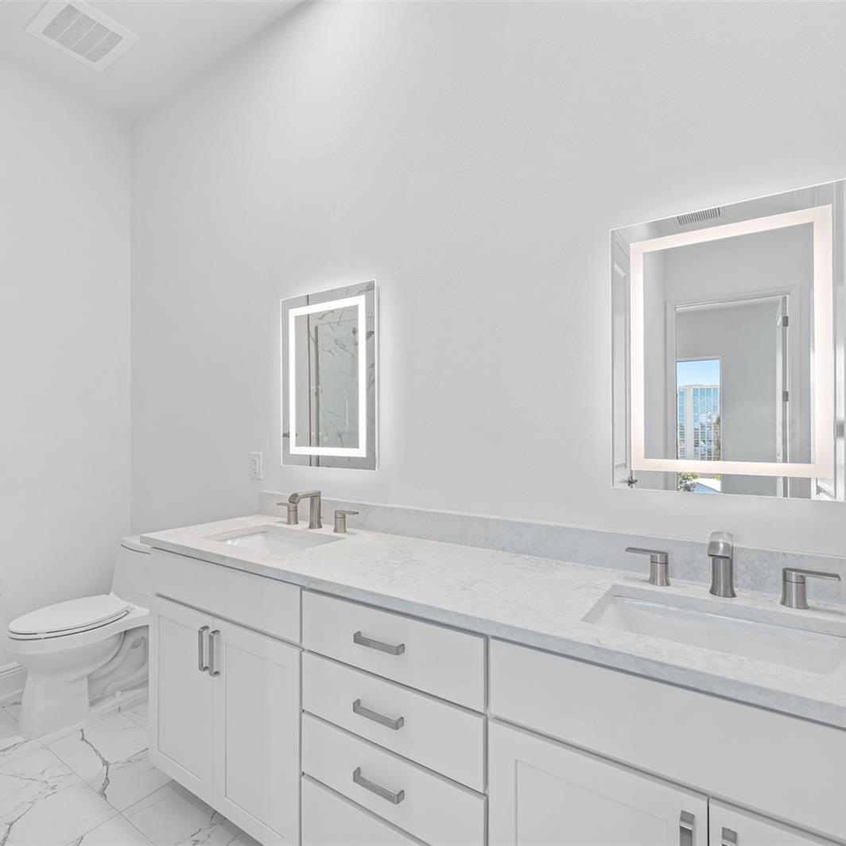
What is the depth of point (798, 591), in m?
1.100
